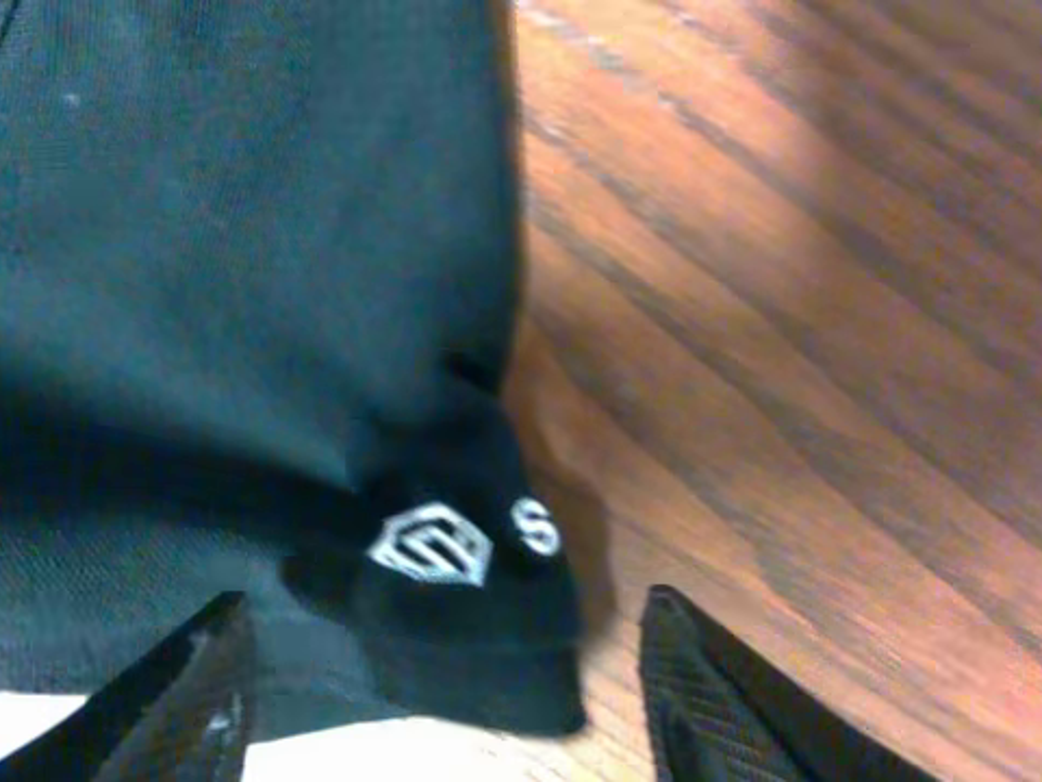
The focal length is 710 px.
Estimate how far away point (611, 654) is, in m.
0.129
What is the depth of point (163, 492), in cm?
12.2
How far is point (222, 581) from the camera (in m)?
0.120
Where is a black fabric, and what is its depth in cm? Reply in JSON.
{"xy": [137, 216], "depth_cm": 12.2}
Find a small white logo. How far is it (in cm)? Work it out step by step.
Pixel: (433, 546)
Opposite edges: (384, 522), (488, 567)
Span in pixels = √((488 - 384)² + (567 - 522)²) = 113 px
Physical span ≈ 1.9 cm
Depth = focal length × physical span / span in pixels = 710 × 1.9 / 113 = 11.9 cm
